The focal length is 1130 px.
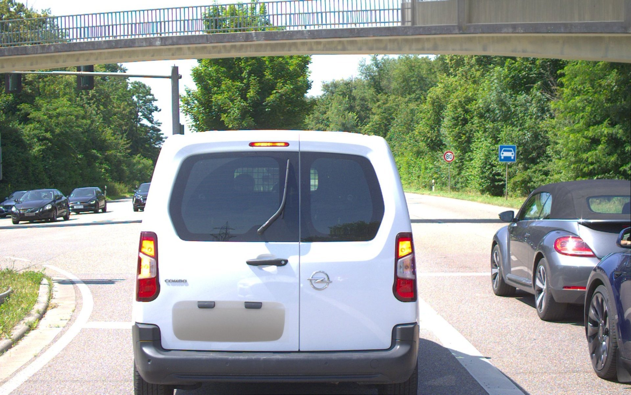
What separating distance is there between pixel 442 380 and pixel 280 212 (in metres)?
1.81

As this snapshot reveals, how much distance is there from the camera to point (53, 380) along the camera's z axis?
27.7 feet

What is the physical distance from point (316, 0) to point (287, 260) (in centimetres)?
3106

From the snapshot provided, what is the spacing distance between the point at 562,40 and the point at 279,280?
100 ft

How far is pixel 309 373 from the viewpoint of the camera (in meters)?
6.49

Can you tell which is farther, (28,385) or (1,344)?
(1,344)

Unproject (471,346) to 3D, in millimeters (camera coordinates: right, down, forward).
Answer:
(1443, 1386, 10287)

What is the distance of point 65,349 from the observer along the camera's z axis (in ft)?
32.6

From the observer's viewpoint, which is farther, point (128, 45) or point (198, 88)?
point (198, 88)

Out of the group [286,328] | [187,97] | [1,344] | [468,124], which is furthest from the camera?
[468,124]

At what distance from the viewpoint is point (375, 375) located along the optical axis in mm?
6583

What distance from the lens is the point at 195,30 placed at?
38346 millimetres

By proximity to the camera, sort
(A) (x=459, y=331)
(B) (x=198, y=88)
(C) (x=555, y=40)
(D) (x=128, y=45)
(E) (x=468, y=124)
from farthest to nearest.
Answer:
1. (E) (x=468, y=124)
2. (B) (x=198, y=88)
3. (D) (x=128, y=45)
4. (C) (x=555, y=40)
5. (A) (x=459, y=331)

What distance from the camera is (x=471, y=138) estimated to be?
70.9m

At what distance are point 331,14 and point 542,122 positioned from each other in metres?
22.4

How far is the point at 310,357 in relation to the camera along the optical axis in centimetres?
661

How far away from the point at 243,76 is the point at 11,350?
3996 centimetres

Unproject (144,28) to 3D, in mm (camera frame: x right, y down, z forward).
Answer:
(-5801, -5621, 38763)

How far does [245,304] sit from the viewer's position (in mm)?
6593

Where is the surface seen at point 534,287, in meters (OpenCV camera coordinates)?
(2.55, 1.08, 12.97)

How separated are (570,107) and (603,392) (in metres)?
41.2

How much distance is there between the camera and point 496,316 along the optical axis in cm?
1246

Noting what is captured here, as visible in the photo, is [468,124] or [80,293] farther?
[468,124]
